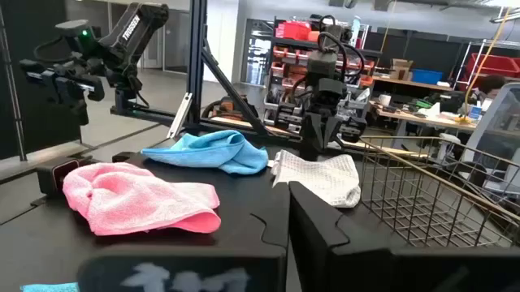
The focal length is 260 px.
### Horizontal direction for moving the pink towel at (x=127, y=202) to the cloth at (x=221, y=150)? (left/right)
right

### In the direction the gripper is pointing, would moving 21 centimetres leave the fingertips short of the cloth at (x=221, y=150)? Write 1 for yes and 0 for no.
1

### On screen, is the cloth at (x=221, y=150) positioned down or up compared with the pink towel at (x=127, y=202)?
up

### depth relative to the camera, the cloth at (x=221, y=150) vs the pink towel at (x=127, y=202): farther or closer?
farther

